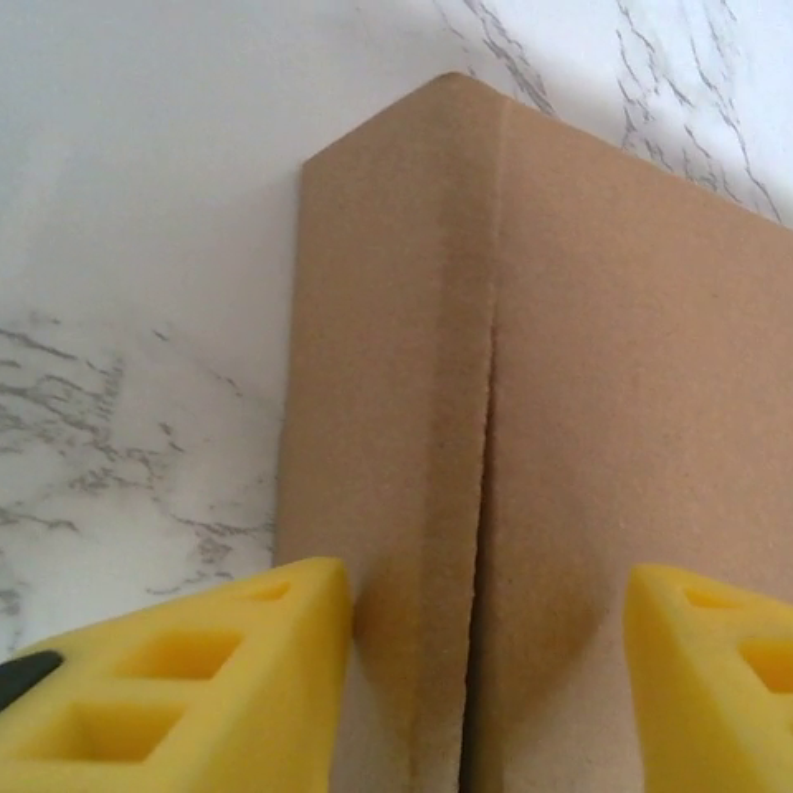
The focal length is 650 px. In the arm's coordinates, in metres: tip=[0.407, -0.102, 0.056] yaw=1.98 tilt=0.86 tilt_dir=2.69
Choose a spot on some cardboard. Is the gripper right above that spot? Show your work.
Cardboard: at (572, 370)
Going straight down, the gripper lands at: (490, 595)
Gap right in the picture ~ 0.011 m
Gap up in the picture ~ 0.033 m
Picture right, in the arm's axes = (cos(yaw), sin(yaw)) = (cos(1.98), sin(1.98)) = (-0.398, 0.917)
Picture up, in the arm's axes = (-sin(yaw), cos(yaw)) = (-0.917, -0.398)
Move = gap right * picture right + gap up * picture up = 0.011 * (-0.398, 0.917) + 0.033 * (-0.917, -0.398) = (-0.035, -0.003) m
Target = tip + move = (0.407, -0.102) + (-0.035, -0.003) = (0.372, -0.105) m
Length of the move = sqrt((-0.035)**2 + (-0.003)**2) = 0.035 m
Lined up (within 0.02 m)? 0.035 >= 0.02, so no
